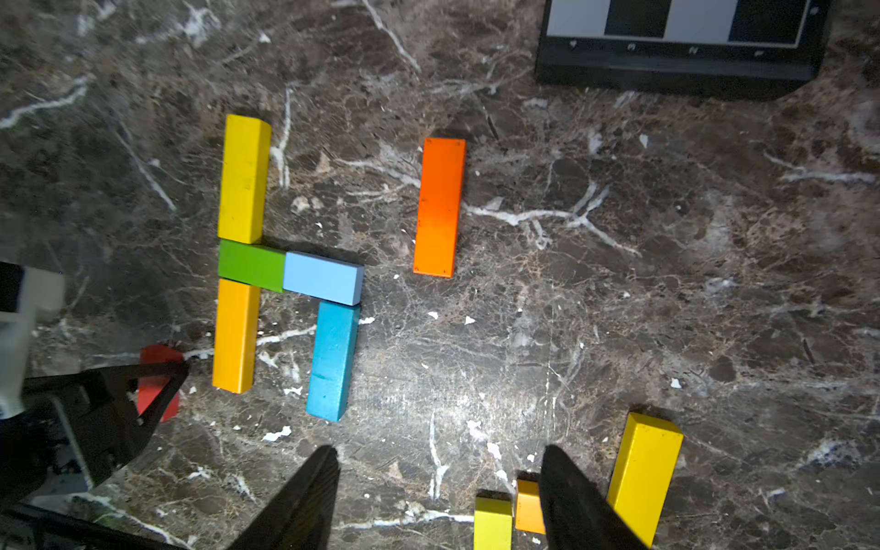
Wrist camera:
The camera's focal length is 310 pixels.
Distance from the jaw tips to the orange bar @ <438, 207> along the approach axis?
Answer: About 156 millimetres
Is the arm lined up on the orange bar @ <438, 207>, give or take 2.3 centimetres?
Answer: Nope
